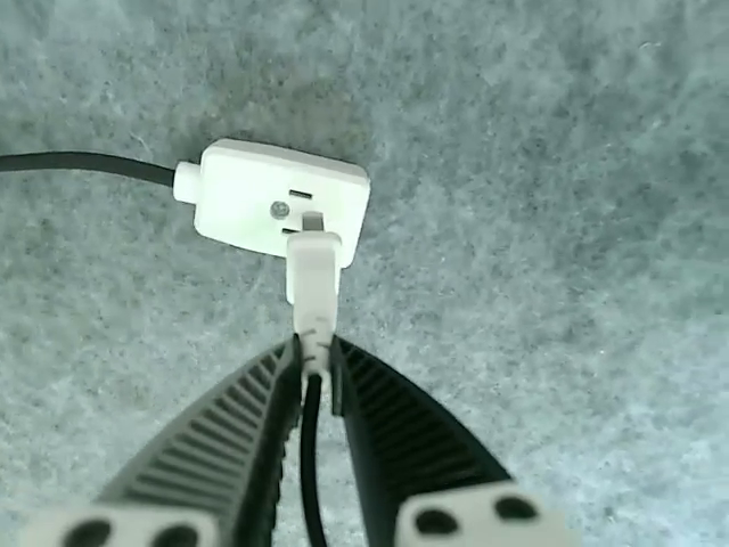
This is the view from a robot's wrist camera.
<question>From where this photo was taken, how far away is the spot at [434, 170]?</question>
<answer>~167 mm</answer>
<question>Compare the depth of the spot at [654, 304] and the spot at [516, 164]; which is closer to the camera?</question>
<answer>the spot at [516, 164]</answer>
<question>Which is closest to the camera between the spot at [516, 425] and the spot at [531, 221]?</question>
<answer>the spot at [531, 221]</answer>
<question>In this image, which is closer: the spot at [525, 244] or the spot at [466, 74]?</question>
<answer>the spot at [466, 74]</answer>
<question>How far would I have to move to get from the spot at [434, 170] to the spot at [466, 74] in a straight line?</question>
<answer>~30 mm</answer>
